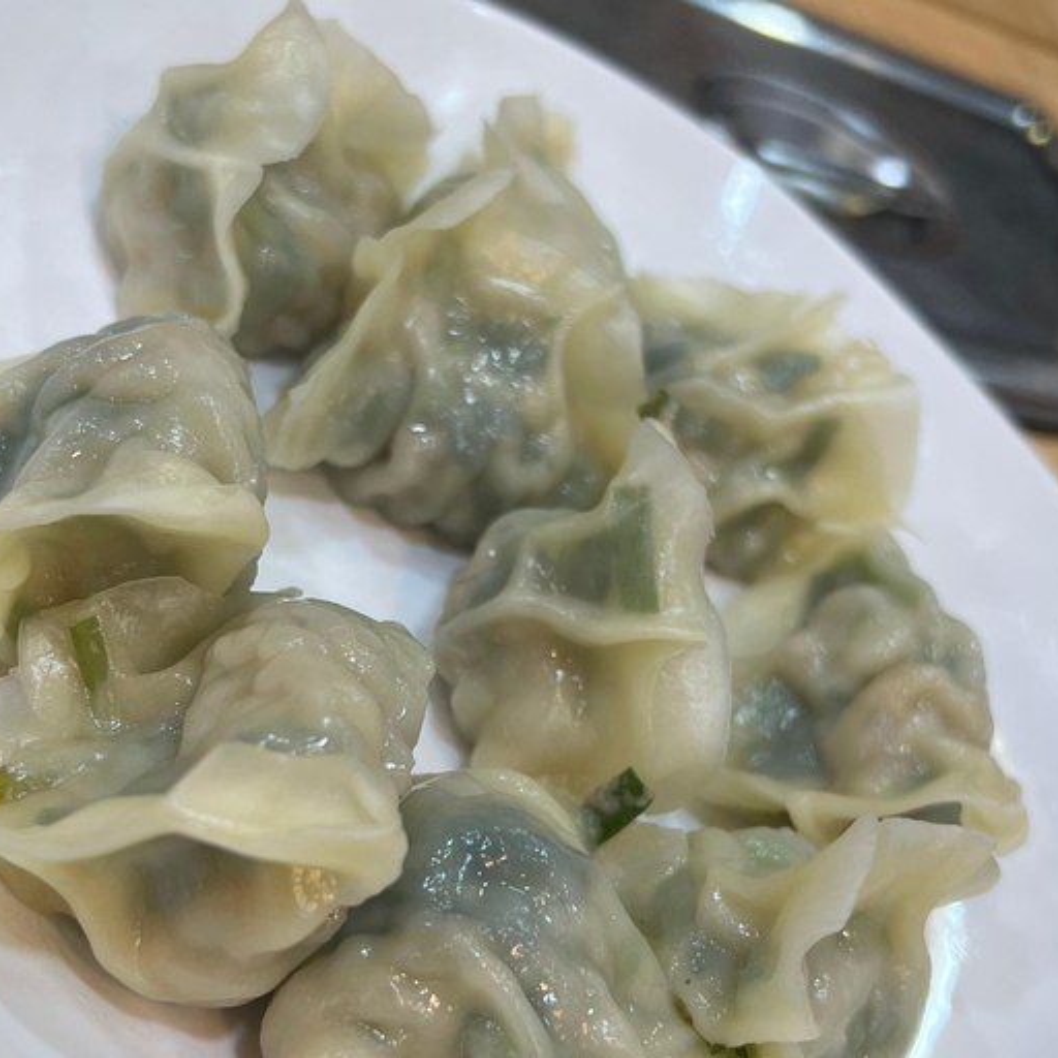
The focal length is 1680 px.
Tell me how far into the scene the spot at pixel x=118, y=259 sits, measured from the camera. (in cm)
20.6

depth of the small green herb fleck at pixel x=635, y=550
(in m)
0.190

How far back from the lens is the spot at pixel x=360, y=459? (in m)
0.206

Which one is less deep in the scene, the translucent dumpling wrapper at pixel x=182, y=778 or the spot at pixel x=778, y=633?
translucent dumpling wrapper at pixel x=182, y=778

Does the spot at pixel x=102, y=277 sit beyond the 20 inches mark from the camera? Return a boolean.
False

